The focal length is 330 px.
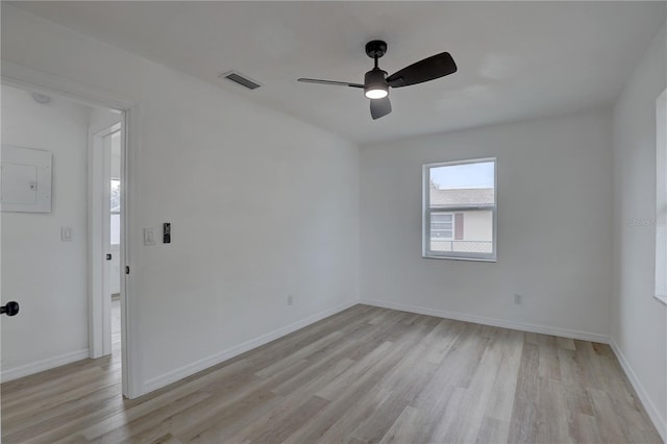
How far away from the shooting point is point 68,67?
2123mm

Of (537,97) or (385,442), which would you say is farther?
(537,97)

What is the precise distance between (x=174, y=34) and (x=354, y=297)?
160 inches

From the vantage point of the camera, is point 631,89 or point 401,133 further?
point 401,133

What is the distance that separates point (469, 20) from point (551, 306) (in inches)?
131

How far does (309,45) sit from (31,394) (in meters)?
3.30

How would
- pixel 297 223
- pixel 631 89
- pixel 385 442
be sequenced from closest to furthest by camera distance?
pixel 385 442
pixel 631 89
pixel 297 223

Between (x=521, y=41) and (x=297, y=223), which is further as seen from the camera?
(x=297, y=223)

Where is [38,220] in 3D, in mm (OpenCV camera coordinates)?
(-2577, -14, 2852)

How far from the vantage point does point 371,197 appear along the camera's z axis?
5082 mm

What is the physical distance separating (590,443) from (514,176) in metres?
2.86

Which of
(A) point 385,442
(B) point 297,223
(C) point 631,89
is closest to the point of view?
(A) point 385,442

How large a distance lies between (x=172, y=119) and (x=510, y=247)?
3918 millimetres

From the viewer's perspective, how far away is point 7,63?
1869 millimetres

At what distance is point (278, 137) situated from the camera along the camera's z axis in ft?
12.1

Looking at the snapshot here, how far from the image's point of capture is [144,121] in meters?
2.51

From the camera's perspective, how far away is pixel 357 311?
476cm

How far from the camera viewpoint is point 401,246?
4.80m

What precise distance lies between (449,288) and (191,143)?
359 cm

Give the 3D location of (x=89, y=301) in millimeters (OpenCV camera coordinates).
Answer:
(-2357, 769, 3152)

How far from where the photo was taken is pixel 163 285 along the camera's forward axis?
2617 millimetres

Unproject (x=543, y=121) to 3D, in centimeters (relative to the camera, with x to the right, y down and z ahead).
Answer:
(245, -117, 381)

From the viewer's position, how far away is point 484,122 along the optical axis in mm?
3951
